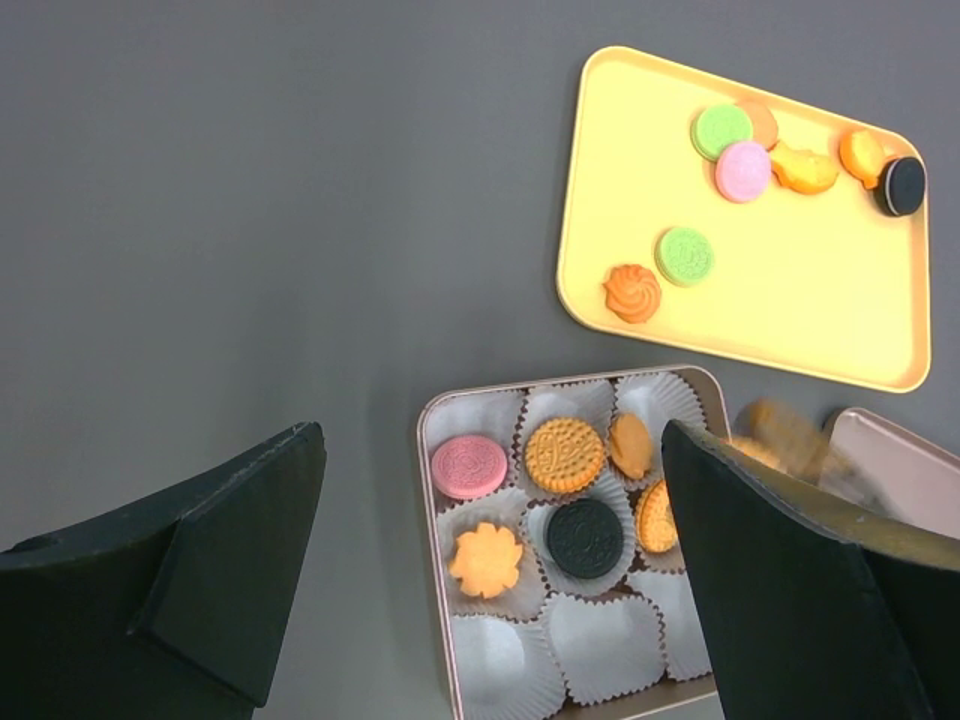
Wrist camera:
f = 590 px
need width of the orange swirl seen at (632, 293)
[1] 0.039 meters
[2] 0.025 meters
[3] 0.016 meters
1
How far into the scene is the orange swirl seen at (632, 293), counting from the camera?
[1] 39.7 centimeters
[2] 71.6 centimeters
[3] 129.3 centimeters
1
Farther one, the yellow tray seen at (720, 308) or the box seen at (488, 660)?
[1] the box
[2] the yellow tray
2
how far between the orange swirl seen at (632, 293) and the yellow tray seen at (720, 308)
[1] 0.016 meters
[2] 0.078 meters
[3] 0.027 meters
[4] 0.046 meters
2
